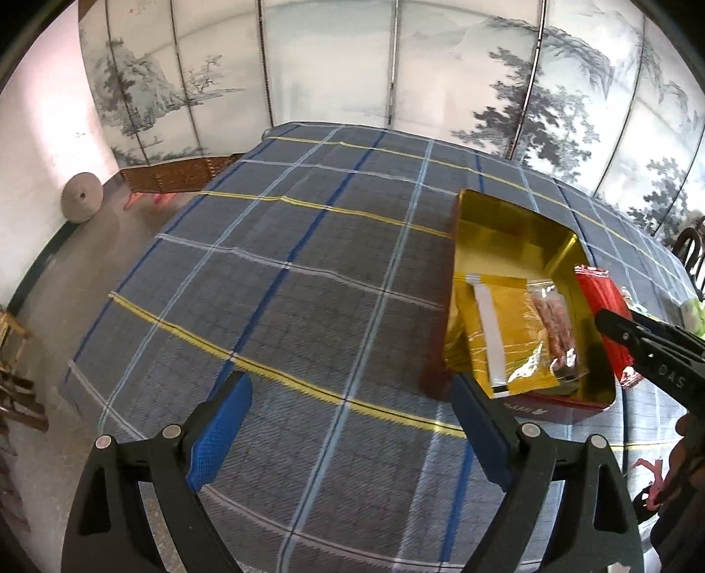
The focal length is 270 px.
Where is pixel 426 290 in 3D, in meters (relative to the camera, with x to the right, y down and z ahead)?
(0.071, 0.004, 0.256)

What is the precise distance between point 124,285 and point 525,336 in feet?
1.380

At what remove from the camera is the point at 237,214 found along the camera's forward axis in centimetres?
33.3

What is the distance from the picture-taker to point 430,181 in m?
0.392

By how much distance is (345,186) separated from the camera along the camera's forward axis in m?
0.372

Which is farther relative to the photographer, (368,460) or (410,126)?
(410,126)

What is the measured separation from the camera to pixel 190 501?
0.129 feet

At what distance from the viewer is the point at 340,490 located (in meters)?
0.147

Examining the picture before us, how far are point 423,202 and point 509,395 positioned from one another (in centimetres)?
27.9

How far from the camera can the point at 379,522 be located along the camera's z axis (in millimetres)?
131

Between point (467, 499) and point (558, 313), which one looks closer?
point (467, 499)

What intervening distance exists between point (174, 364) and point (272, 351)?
9.6cm

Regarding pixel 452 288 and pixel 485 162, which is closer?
pixel 452 288

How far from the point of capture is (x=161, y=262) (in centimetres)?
27.9

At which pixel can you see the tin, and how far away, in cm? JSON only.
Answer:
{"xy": [521, 233], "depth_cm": 30.3}

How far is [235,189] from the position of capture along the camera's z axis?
0.374 metres

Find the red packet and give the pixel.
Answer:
(605, 309)

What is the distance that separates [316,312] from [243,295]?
0.245 ft

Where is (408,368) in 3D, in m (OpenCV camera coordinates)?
(0.045, 0.065, 0.207)
